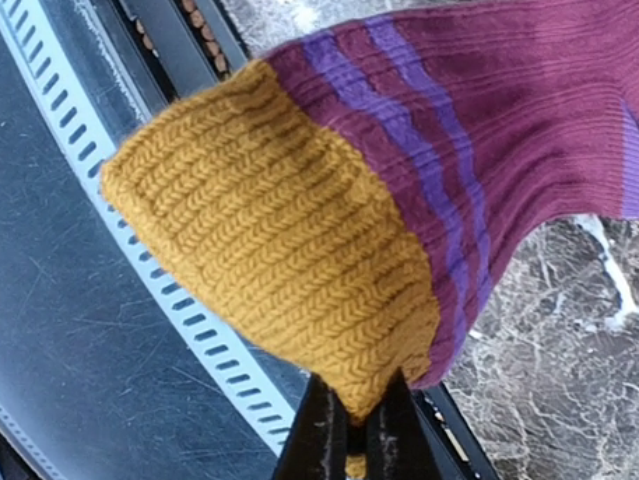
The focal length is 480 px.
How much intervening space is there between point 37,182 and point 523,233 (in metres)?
0.264

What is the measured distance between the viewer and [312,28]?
0.177 m

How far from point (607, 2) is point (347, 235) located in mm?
134

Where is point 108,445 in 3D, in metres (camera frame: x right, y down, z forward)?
(-0.186, 0.180, 0.368)

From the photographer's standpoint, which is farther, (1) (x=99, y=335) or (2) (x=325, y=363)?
(1) (x=99, y=335)

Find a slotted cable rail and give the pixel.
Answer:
[81, 153]

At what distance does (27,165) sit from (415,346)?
0.267 m

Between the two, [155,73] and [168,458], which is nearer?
[155,73]

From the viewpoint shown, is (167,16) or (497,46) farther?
(167,16)

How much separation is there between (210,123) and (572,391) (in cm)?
22.0

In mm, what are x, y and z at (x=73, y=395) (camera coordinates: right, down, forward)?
(-204, 128, 348)

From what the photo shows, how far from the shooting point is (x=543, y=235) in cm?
18.3

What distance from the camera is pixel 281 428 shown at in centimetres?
27.8

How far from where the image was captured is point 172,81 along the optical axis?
207 mm

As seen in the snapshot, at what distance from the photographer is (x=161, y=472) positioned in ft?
1.166

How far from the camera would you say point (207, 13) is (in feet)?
0.612

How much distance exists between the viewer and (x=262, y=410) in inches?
10.86

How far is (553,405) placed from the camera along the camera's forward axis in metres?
0.217
